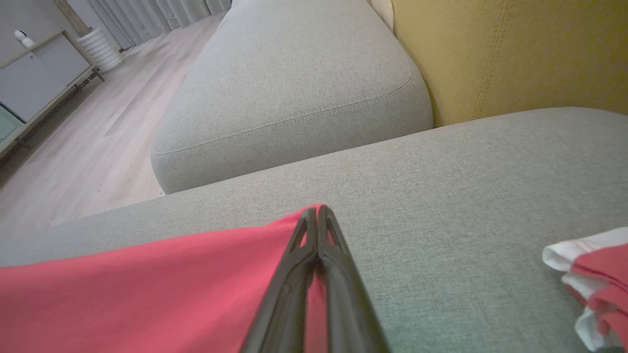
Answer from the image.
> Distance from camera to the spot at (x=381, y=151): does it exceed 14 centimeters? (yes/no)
yes
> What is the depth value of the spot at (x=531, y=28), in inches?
9.9
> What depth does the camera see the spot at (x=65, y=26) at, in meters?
2.238
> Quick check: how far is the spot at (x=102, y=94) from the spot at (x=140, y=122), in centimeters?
115.1
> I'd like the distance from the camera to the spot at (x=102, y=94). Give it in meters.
2.062
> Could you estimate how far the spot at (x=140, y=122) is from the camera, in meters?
1.417
